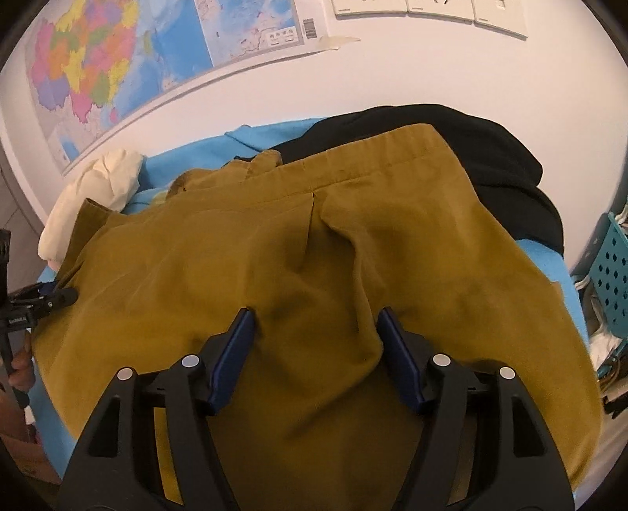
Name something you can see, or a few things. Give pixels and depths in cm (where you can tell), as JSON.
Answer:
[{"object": "black garment", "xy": [490, 157], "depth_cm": 17.1}, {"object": "coloured map", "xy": [117, 66]}]

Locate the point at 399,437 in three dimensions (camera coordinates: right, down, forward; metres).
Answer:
(0.034, 0.070, 0.069)

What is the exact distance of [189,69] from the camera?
231 millimetres

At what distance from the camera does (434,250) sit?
0.112m

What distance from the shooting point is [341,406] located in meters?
0.082

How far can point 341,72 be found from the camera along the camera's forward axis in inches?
8.75

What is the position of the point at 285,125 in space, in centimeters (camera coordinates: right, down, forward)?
(-3.6, -16.9, 28.0)

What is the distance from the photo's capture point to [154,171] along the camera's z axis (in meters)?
0.352

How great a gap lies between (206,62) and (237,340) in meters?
0.344

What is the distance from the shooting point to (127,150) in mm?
344

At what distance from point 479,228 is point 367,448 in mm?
125

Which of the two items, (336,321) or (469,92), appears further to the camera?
(469,92)

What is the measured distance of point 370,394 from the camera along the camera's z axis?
84mm

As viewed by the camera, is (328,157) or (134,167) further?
(134,167)

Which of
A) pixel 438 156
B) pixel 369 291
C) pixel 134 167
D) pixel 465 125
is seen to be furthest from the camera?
pixel 134 167

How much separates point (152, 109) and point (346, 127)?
326 millimetres

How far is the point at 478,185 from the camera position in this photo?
161 mm

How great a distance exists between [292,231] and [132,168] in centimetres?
42.4
